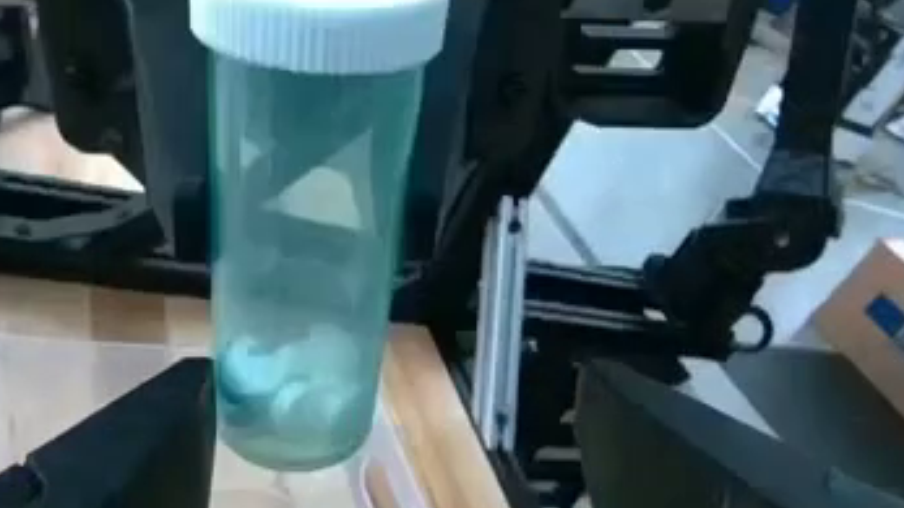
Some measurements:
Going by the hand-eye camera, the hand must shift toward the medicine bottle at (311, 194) up.
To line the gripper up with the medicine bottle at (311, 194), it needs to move 0.013 metres to the left.
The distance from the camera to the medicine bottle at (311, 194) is 0.096 metres.
